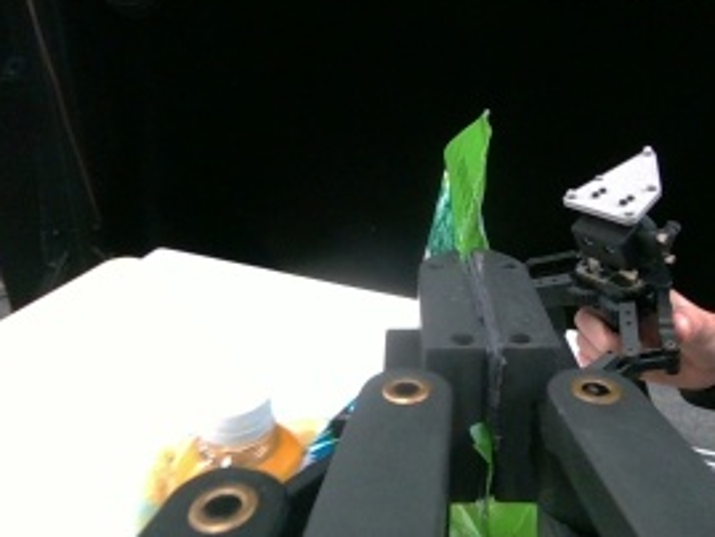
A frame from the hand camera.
Prompt: between the surface at (469,365) and the surface at (136,22) which is further from camera
Response: the surface at (136,22)

Prompt: For this image, determine the depth of the surface at (73,22).
Response: 1.38m

Prompt: In three-dimensional space, how far apart are the orange juice bottle seen at (243,442) and the surface at (120,150)?
Response: 1.51m

Prompt: How far off is the surface at (27,134) from the surface at (187,118)?
Response: 0.35m

Prompt: How far back from the lens is the orange juice bottle seen at (243,442)?
Response: 0.24m

Prompt: So how much further back is the surface at (120,150) than the surface at (59,368), then?
Response: 1.06m

